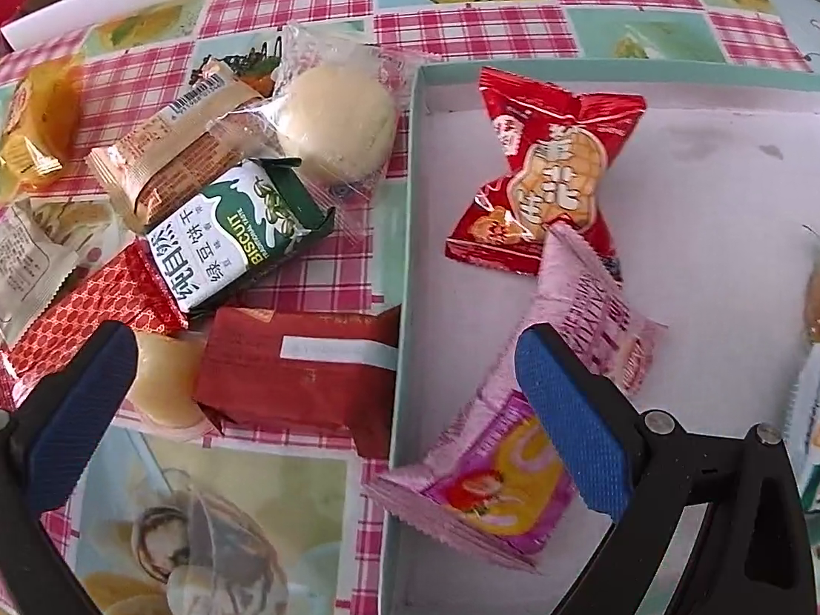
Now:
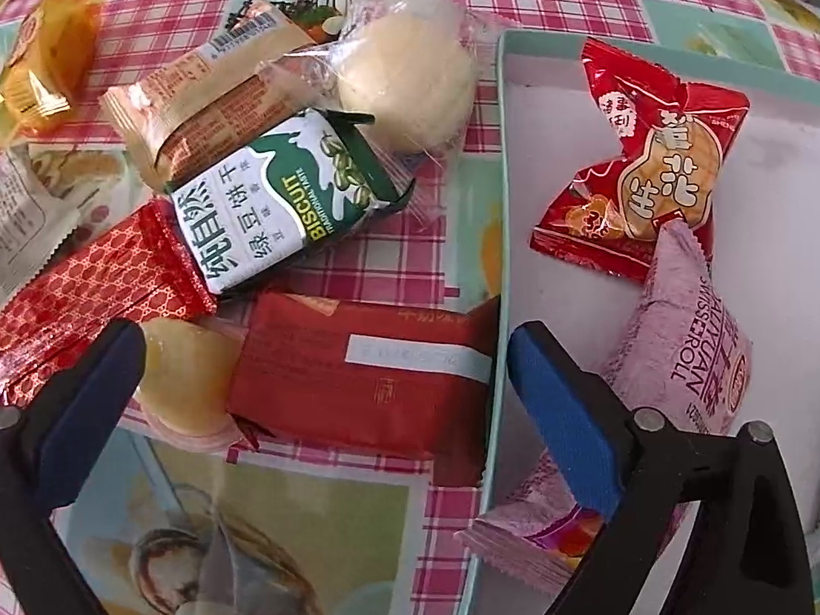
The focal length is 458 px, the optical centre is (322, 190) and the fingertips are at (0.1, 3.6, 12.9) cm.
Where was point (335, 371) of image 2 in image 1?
[272, 366]
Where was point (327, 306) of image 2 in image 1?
[265, 315]
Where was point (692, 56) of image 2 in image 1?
[608, 63]
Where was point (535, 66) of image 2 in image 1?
[455, 93]
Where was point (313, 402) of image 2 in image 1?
[257, 392]
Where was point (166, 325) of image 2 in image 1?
[149, 340]
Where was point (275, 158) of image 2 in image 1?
[221, 201]
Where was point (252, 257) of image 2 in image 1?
[209, 281]
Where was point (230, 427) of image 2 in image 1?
[202, 417]
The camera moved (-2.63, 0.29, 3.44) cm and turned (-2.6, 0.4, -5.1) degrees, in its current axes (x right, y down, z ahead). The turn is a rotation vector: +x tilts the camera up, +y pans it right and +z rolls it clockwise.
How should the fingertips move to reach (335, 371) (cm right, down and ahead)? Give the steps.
In image 1: (272, 366)
Lens distortion: small
With the camera's turn undone = (272, 366) rotated by (2.6, -0.4, 5.1) degrees = (255, 338)
Parallax in x = 255 - 335 = -80 px
Pixels from centre = 255 - 322 = -67 px
Depth = (focal length · move right - pixels from centre · move ahead) / parallax = (458 · (-2.63) - (-67) · 3.44) / (-80) = (-1204.54 - (-230.48)) / (-80) = -974.06 / (-80) = 12.2 cm
Right of the camera ≈ 0.4 cm
Down from the camera ≈ 5.1 cm
Offset = (right, down, depth) - fingertips = (0.4, 5.1, 12.2) - (0.1, 3.6, 12.9) = (0.3, 1.5, -0.7) cm
If I closed now, would that point be between the fingertips? maybe
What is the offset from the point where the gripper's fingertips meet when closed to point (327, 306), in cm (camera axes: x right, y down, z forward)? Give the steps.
In image 1: (265, 315)
Lens distortion: small
With the camera's turn undone = (265, 315) rotated by (2.6, -0.4, 5.1) degrees = (253, 287)
Parallax in x = 253 - 327 = -74 px
Pixels from centre = 253 - 322 = -69 px
Depth = (focal length · move right - pixels from centre · move ahead) / parallax = (458 · (-2.63) - (-69) · 3.44) / (-74) = (-1204.54 - (-237.36)) / (-74) = -967.18 / (-74) = 13.1 cm
Right of the camera = (x - centre x) · depth / focal length = (327 - 322) · 13.1 / 458 = 0.1 cm
Down from the camera = (y - centre y) · depth / focal length = (306 - 190) · 13.1 / 458 = 3.3 cm
Offset = (right, down, depth) - fingertips = (0.1, 3.3, 13.1) - (0.1, 3.6, 12.9) = (0.0, -0.3, 0.2) cm
If I closed now, would that point be between the fingertips? yes
